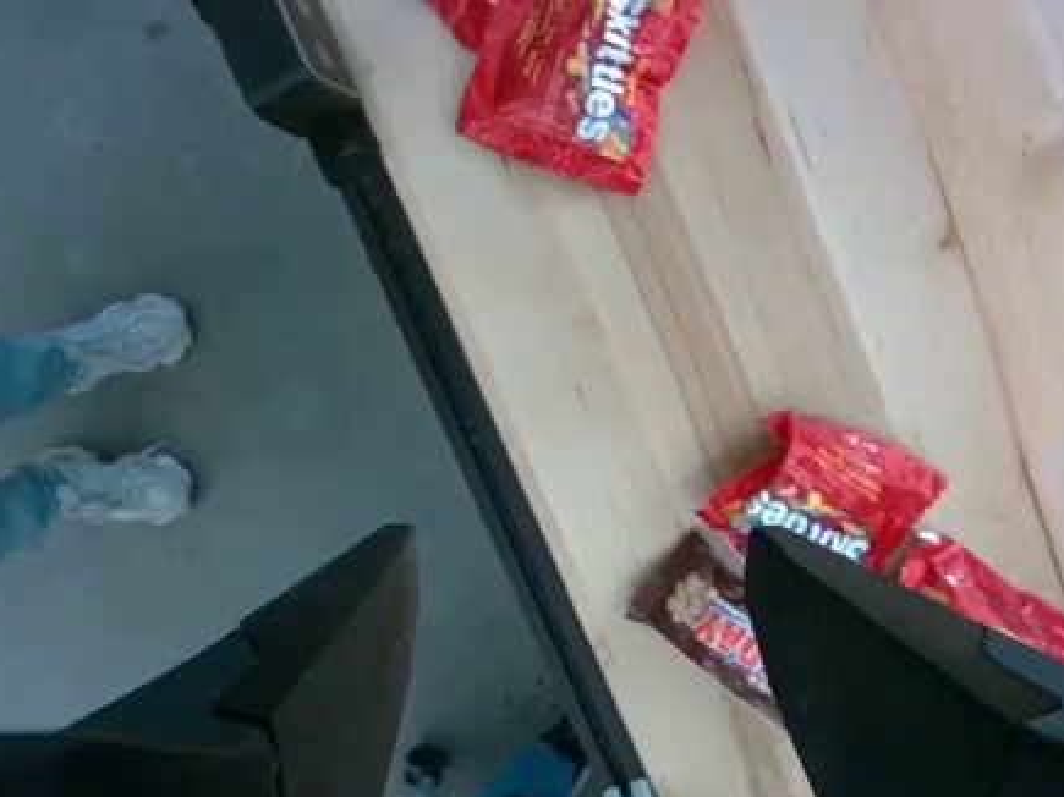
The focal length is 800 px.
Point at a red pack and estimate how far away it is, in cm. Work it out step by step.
Location: (578, 57)
Edge pixels: (485, 38), (659, 97)
Apparent span = √((659 - 485)² + (97 - 38)²) = 184 px
True span ≈ 6.6 cm
Depth = focal length · true span / apparent span = 800 · 6.6 / 184 = 28.7 cm
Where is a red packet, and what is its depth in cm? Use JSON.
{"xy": [942, 573], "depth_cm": 30.0}
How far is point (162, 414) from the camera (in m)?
1.228
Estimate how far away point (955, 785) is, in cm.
6.4
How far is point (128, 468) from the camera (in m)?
1.183
